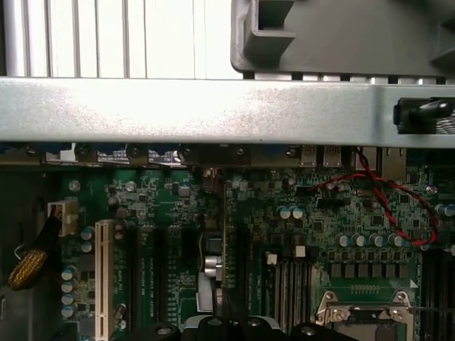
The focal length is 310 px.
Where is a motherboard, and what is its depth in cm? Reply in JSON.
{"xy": [317, 256], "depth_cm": 21.7}
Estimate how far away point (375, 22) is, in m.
0.242
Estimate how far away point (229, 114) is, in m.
0.081
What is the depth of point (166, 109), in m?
0.080
